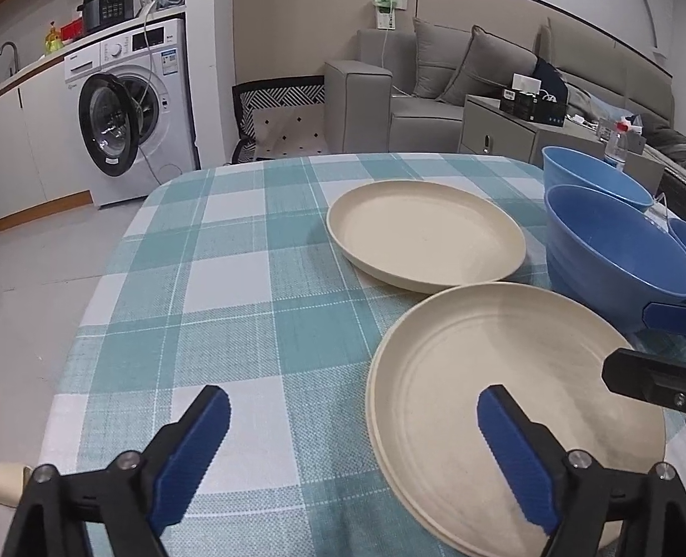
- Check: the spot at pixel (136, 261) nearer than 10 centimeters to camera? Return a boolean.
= false
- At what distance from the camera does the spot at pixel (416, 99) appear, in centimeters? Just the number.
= 154.8
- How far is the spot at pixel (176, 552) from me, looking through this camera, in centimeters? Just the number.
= 11.8
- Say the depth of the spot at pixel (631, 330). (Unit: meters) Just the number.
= 0.202
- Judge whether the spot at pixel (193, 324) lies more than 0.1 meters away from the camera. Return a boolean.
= true
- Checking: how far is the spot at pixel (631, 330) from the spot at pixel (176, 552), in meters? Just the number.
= 0.350
